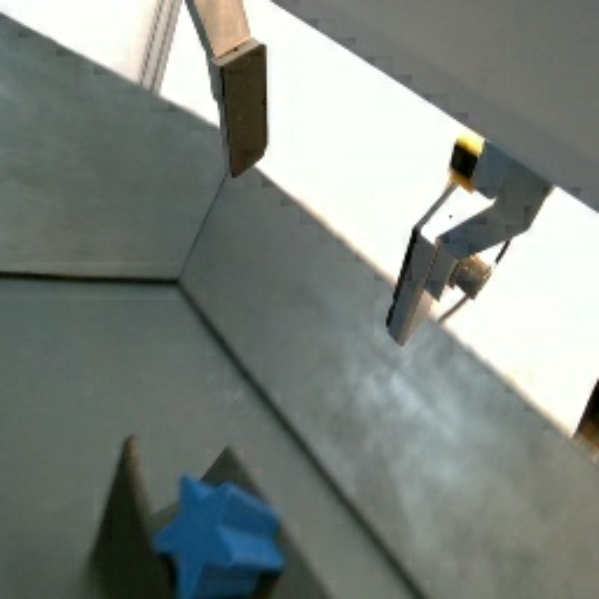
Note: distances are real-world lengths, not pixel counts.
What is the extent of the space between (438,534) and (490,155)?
33.4 centimetres

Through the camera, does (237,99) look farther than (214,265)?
No

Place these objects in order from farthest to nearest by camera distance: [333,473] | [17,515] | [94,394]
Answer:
[333,473]
[94,394]
[17,515]

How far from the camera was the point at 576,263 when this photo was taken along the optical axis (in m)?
0.413

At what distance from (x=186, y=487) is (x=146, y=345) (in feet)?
0.791

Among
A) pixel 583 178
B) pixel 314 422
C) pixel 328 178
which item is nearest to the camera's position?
pixel 583 178

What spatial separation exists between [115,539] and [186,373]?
198 mm

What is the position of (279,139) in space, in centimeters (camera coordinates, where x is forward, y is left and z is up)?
(66.8, 2.4, 22.3)

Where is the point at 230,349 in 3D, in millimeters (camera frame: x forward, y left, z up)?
(464, 78, -45)

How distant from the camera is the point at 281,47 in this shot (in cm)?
66.7

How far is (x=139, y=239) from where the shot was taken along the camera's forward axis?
0.476m

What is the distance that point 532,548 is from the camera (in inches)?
13.28

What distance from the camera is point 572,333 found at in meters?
0.403

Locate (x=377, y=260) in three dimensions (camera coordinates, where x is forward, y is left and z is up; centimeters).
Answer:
(58.9, -13.7, 5.0)

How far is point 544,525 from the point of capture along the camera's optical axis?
345 mm

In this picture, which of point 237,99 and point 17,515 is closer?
point 237,99

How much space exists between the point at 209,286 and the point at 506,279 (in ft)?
1.294

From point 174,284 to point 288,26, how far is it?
0.416 meters

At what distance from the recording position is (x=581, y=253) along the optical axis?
0.412 meters

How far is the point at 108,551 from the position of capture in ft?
0.696

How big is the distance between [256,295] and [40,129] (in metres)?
0.280

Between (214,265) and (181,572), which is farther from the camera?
(214,265)

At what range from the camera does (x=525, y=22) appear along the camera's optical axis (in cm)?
6.3
